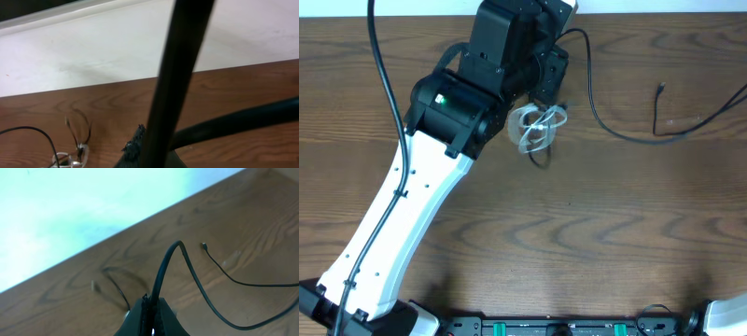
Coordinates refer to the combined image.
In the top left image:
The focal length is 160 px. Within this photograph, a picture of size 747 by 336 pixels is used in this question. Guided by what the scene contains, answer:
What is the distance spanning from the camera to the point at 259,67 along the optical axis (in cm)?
61.6

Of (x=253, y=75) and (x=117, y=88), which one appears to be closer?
(x=253, y=75)

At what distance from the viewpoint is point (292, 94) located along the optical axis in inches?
21.04

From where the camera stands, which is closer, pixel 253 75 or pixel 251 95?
pixel 251 95

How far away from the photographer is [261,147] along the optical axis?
18.91 inches

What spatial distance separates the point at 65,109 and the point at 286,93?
3.020 ft

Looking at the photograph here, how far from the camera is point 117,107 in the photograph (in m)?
0.691

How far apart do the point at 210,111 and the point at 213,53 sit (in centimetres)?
22.1

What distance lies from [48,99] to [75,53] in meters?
0.406

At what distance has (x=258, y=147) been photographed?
481mm

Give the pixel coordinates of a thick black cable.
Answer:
(182, 60)

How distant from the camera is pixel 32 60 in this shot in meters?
0.639

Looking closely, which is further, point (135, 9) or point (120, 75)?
point (120, 75)

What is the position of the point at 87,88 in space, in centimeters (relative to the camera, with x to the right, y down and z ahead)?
(-32.0, 2.3, 79.8)

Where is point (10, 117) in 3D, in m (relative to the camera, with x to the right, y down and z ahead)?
(-0.755, 0.184, 0.832)

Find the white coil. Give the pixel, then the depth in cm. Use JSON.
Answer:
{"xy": [67, 158], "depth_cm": 62.4}

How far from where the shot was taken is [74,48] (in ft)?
1.881

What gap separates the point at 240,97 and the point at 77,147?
2.199 feet

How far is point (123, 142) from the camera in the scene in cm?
60.0
